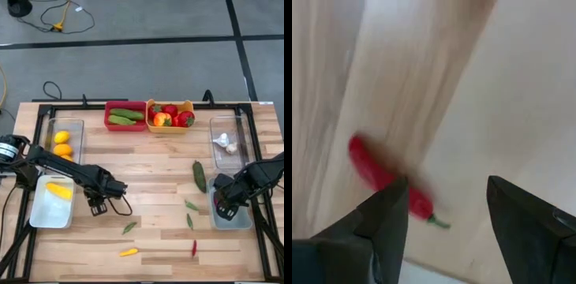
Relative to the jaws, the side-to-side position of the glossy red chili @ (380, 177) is 3 centimeters left.
